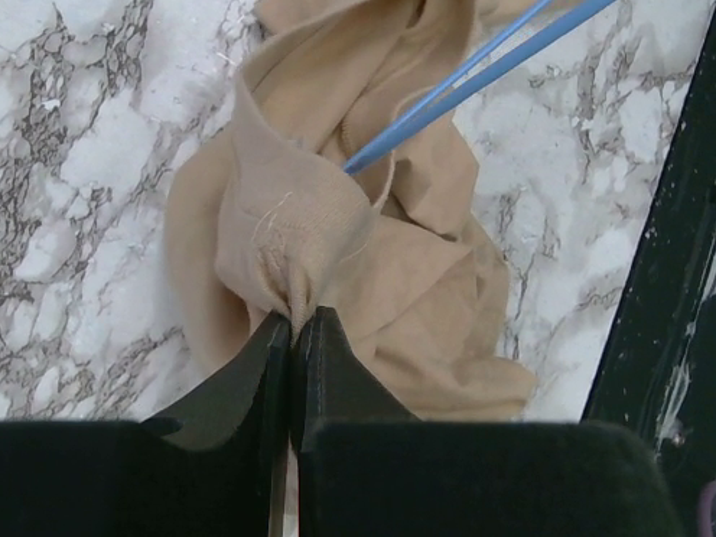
Prompt: Does point column 81, row 390 or point column 713, row 87 sit farther from the camera?
Response: point column 713, row 87

Prompt: distance camera point column 130, row 269
[cm] Round it.
Response: ~32 centimeters

Prompt: how far away is point column 130, row 269 from point column 446, row 23
[cm] Round it.
Response: ~22 centimeters

Prompt: Quick sanity check: point column 446, row 23 more than 40 centimeters out from the camera? True or false?
Response: false

Prompt: What depth would a depth sensor at the camera report for point column 410, row 332? [cm] Round it.
Response: ~33 centimeters

Prompt: Point column 575, row 339 or point column 312, row 94, which one's closer?
Response: point column 312, row 94

Prompt: Quick check: how far is point column 312, row 94 from point column 713, row 87? [cm] Round it.
Response: ~37 centimeters

